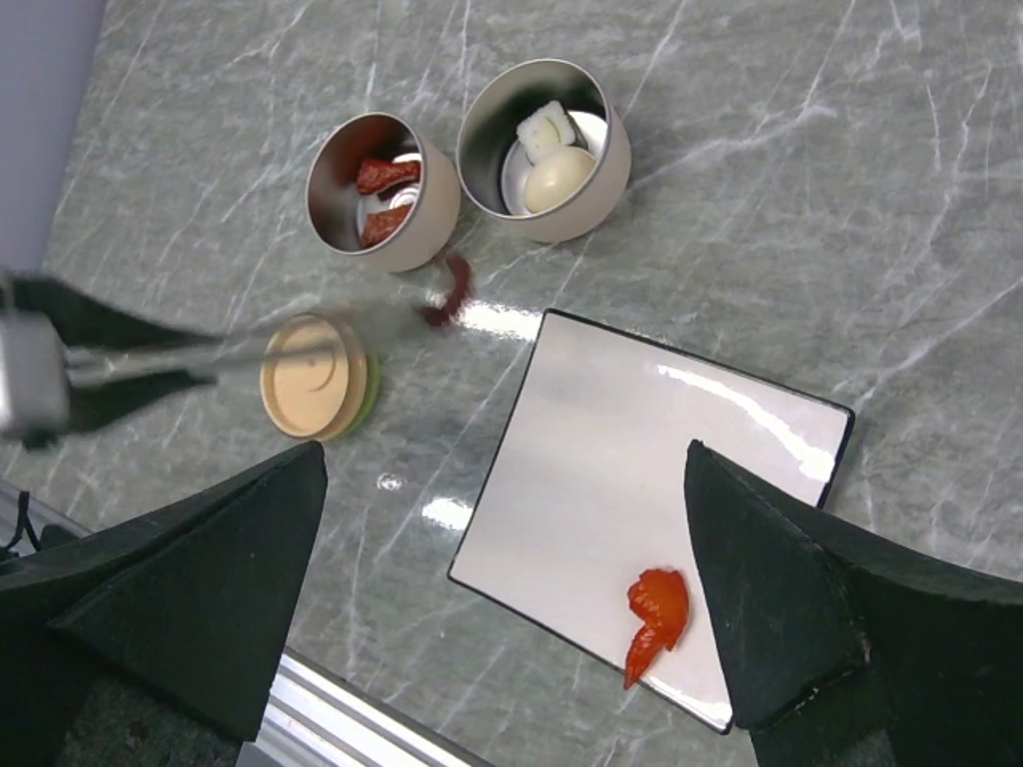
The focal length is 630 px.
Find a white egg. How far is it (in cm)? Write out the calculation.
Position in the image: (555, 176)
Opposite edges: (526, 203), (585, 152)
Span in the image = √((585 - 526)² + (203 - 152)²) = 78 px
Physical span ≈ 5.5 cm
Distance from the camera = focal length · physical span / span in the image = 630 · 5.5 / 78 = 44.4 cm
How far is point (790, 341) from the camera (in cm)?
40.8
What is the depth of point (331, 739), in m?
0.527
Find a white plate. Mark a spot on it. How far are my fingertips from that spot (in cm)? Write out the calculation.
Where the fingertips would meet: at (501, 458), depth ≈ 14.9 cm
White plate: at (581, 507), depth ≈ 44.2 cm
Ahead = object depth - fingertip depth = 44.2 - 14.9 = 29.3 cm
Right of the fingertips ≈ 4.6 cm
Down from the fingertips ≈ 7.1 cm
Straight-line distance = √(ahead² + right² + down²) = √(29.3² + 4.6² + 7.1²) = 30.5 cm
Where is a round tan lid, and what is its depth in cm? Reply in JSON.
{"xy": [304, 387], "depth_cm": 54.3}
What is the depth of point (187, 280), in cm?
66.3
